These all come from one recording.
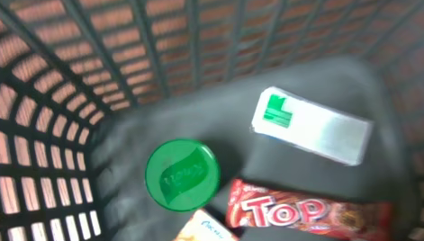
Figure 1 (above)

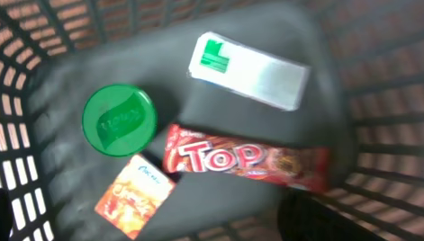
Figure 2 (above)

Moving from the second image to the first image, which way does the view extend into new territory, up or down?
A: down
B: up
B: up
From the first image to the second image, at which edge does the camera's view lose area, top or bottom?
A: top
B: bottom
A: top
